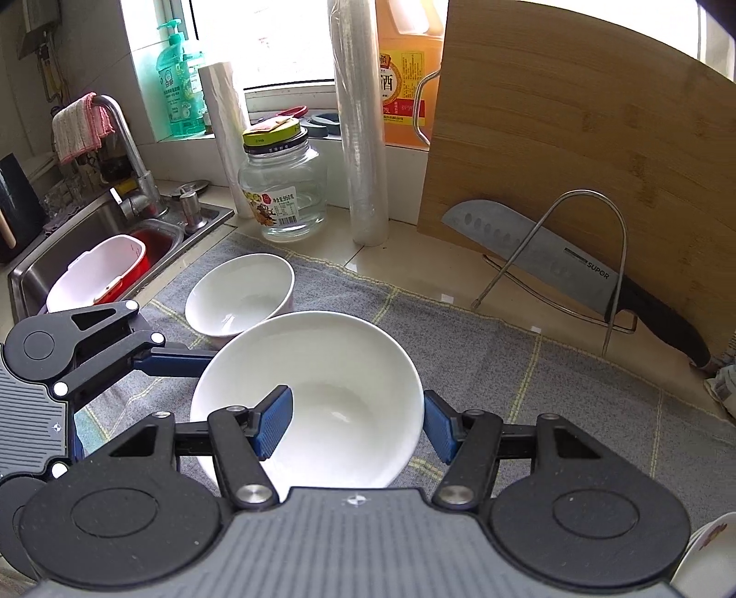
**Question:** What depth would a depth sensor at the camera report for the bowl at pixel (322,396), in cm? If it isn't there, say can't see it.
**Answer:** 16.9

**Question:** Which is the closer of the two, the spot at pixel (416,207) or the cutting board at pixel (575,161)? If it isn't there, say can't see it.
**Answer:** cutting board at pixel (575,161)

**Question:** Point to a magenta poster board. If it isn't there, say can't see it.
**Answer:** can't see it

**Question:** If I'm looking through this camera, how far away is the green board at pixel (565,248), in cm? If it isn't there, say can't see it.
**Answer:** can't see it

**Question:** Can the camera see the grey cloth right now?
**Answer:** Yep.

